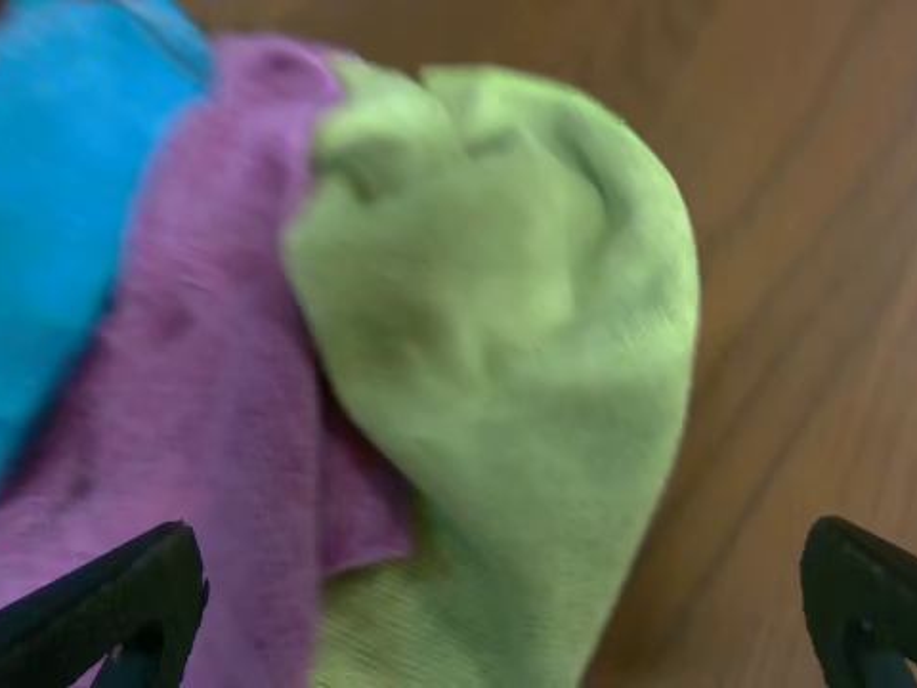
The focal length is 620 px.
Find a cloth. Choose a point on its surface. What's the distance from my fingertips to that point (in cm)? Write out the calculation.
Where the fingertips would meet: at (491, 569), depth ≈ 9.5 cm
Cloth: at (491, 268), depth ≈ 17.3 cm
Forward = object depth − fingertip depth = 17.3 − 9.5 = 7.8 cm
Right of the fingertips ≈ 0.0 cm
Down from the fingertips ≈ -5.5 cm
Distance = √(forward² + right² + down²) = √(7.8² + 0.0² + (-5.5)²) = 9.5 cm
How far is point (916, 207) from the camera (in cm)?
19.6
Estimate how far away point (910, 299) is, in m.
0.185
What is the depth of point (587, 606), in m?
0.151
